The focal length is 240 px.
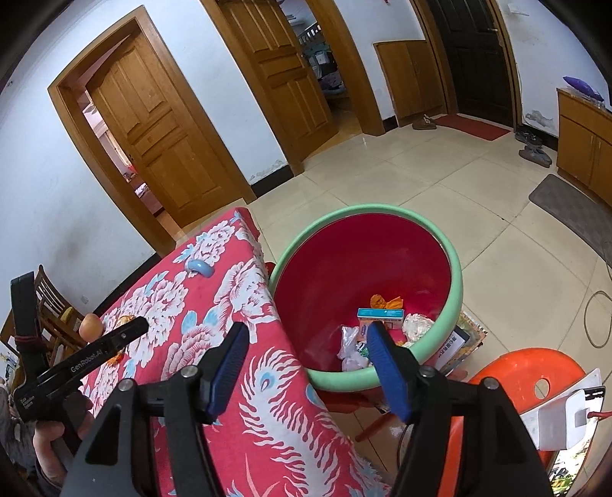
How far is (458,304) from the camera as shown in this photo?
17.8 centimetres

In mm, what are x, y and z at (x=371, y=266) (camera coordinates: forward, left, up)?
(391, -109, -2)

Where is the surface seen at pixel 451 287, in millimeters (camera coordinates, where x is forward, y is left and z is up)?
(187, -132, -20)

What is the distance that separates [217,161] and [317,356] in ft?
6.005

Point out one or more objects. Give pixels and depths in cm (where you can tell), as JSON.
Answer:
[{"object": "tub", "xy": [457, 290], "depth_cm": 18.3}, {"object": "stool", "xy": [536, 366]}]

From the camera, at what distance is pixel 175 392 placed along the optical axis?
0.202 ft

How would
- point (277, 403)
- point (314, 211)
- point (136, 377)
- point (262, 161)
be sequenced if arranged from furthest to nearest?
point (262, 161) > point (314, 211) > point (136, 377) > point (277, 403)

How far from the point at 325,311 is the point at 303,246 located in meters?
0.138

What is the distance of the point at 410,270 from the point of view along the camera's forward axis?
353 millimetres

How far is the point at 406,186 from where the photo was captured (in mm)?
1210

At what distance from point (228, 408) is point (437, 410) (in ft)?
0.618

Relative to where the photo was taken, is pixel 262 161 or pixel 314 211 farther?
pixel 262 161

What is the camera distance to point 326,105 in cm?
209.1

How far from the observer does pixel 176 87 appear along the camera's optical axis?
1.084 m

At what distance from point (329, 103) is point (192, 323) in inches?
151.50

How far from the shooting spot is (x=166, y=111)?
4.353ft

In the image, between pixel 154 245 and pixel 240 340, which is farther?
pixel 154 245

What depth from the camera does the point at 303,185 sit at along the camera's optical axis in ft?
5.507
